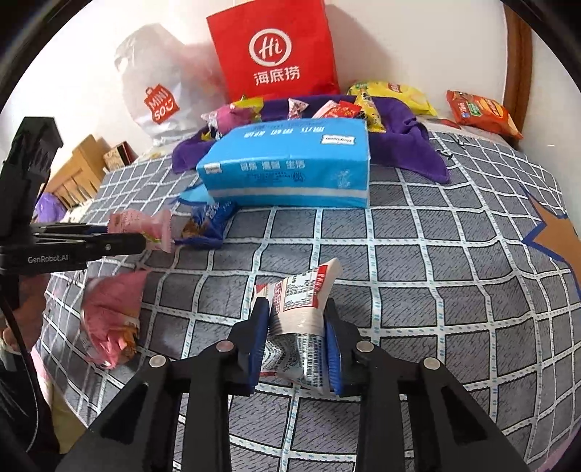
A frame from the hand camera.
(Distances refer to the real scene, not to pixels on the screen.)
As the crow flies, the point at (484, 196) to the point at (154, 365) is 29 centimetres.
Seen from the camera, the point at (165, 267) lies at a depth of 18 centimetres.
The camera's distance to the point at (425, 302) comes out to 12 centimetres.
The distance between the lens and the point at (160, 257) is 19 centimetres.
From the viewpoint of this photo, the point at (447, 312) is 11 centimetres away.
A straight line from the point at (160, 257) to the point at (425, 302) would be 23 centimetres long.
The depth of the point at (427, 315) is 12 centimetres.
